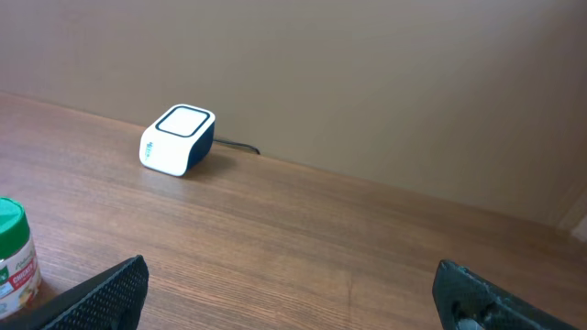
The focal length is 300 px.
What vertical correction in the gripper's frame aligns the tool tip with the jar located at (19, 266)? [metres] You'd move 0.105 m down.
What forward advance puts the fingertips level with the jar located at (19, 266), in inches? 4.4 in.
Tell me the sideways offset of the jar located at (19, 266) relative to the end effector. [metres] Roughly 0.222 m left.
